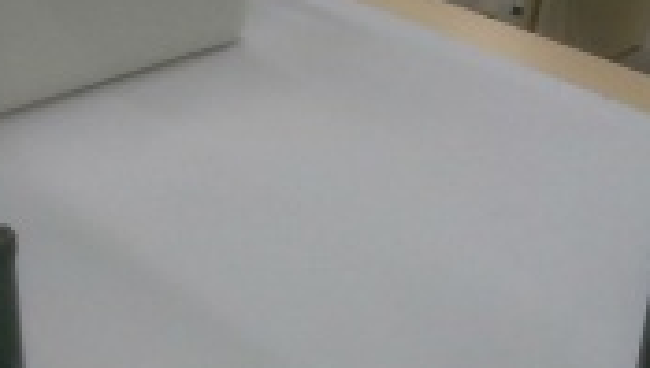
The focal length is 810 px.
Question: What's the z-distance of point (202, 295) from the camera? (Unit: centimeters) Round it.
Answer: 29 cm

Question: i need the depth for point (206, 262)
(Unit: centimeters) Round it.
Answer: 31 cm

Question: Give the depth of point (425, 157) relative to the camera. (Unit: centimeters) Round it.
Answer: 39 cm

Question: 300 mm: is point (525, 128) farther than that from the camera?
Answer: yes

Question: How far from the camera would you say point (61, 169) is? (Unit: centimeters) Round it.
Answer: 36 cm

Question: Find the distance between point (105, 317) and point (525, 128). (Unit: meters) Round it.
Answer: 0.24 m

